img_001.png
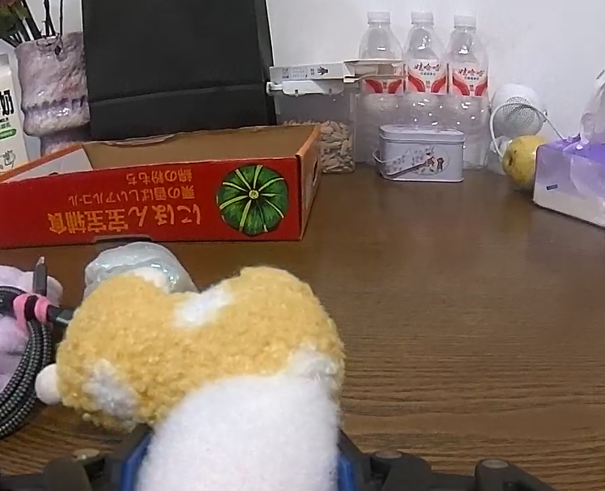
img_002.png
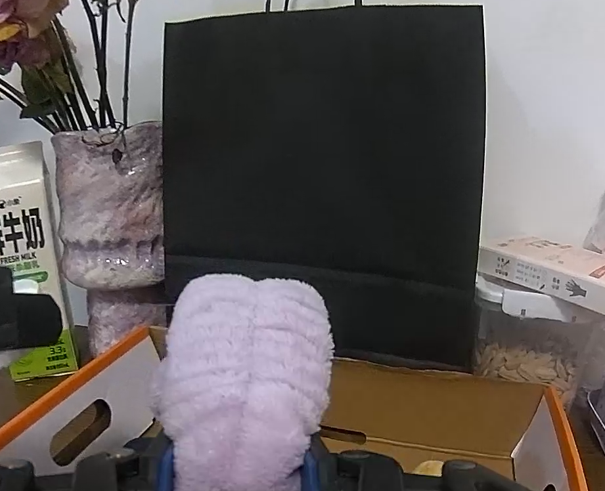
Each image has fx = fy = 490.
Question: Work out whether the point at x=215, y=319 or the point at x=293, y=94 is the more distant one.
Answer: the point at x=293, y=94

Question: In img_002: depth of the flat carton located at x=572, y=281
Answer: roughly 30.5 cm

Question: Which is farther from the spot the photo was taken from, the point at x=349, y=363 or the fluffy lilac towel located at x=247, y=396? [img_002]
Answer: the point at x=349, y=363

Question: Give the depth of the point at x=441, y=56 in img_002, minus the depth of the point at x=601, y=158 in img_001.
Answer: -14.7 cm

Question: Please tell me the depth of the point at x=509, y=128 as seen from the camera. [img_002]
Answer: roughly 41.1 cm

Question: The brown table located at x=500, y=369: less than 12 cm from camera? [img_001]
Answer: nope

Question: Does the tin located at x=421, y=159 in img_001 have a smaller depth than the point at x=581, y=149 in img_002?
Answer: nope

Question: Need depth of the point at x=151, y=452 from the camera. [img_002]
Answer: roughly 10.0 cm

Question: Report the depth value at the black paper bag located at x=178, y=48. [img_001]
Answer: roughly 58.9 cm

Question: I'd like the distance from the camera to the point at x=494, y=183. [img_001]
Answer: roughly 59.8 cm

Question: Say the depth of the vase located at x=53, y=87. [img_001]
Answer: roughly 60.5 cm

